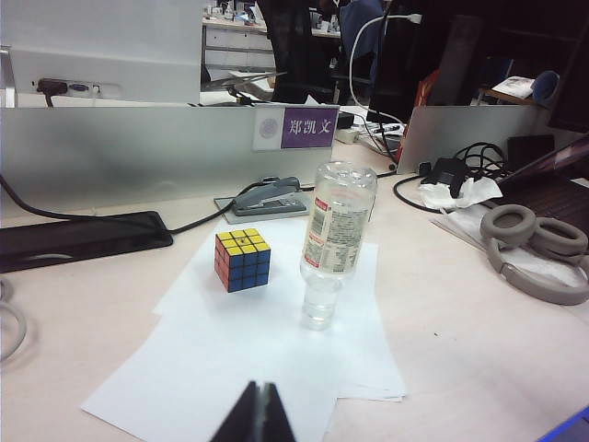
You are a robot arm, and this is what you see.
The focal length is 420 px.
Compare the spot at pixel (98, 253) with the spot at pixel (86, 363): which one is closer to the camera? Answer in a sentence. Between the spot at pixel (86, 363) and the spot at pixel (98, 253), the nearer to the camera turns out to be the spot at pixel (86, 363).
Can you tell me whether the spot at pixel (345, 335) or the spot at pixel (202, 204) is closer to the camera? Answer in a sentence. Of the two, the spot at pixel (345, 335) and the spot at pixel (202, 204), the one nearest the camera is the spot at pixel (345, 335).
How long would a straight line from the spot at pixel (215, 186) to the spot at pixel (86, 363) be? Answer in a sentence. The real-world distance between the spot at pixel (215, 186) and the spot at pixel (86, 363) is approximately 420 mm.
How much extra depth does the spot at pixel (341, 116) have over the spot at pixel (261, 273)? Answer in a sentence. The depth of the spot at pixel (341, 116) minus the depth of the spot at pixel (261, 273) comes out to 606 mm.
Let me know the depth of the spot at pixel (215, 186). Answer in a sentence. Relative to the camera, the spot at pixel (215, 186) sits at a depth of 779 mm.
